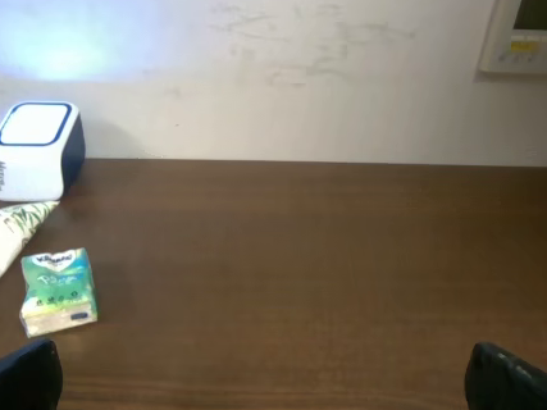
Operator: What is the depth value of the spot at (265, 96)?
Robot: The spot at (265, 96) sits about 58.8 cm away.
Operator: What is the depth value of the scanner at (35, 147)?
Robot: The scanner at (35, 147) sits about 47.1 cm away.
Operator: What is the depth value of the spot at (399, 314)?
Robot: The spot at (399, 314) sits about 35.6 cm away.
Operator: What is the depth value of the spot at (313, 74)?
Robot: The spot at (313, 74) sits about 57.6 cm away.
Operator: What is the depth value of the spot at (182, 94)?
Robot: The spot at (182, 94) sits about 57.9 cm away.
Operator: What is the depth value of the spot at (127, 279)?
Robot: The spot at (127, 279) sits about 37.5 cm away.
